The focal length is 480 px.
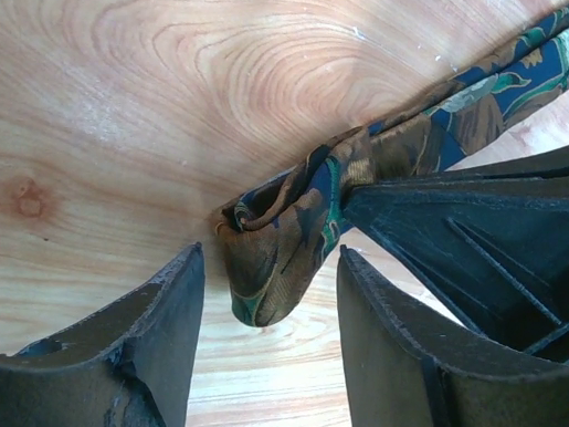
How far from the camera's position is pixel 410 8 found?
19.1 centimetres

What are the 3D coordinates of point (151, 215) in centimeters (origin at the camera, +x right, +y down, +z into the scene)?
(-4.0, 0.0, 14.3)

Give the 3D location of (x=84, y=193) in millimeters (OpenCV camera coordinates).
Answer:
(-55, -6, 129)

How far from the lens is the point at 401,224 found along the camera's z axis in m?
0.171

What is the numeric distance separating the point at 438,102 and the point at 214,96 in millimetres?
110

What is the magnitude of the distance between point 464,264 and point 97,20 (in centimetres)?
13.9

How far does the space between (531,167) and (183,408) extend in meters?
0.134

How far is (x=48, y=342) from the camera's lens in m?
0.077

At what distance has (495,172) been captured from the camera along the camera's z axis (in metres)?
0.165

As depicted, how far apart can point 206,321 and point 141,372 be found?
0.094 meters

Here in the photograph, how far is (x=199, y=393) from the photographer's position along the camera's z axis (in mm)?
175

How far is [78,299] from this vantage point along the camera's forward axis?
0.136m

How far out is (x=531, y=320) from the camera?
6.41 inches

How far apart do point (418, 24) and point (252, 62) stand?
8.5 centimetres

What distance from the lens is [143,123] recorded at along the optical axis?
0.439 feet

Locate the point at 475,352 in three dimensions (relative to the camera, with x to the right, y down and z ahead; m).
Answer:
(0.030, 0.022, 0.075)

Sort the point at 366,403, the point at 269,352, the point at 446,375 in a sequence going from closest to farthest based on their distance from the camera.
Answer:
the point at 446,375
the point at 366,403
the point at 269,352

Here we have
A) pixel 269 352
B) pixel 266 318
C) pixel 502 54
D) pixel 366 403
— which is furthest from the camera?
pixel 502 54

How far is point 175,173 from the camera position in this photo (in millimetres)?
145

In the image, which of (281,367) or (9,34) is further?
(281,367)

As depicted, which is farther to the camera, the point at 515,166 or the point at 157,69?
the point at 515,166

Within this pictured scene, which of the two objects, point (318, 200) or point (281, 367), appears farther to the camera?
point (281, 367)

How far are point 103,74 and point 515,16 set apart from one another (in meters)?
0.213
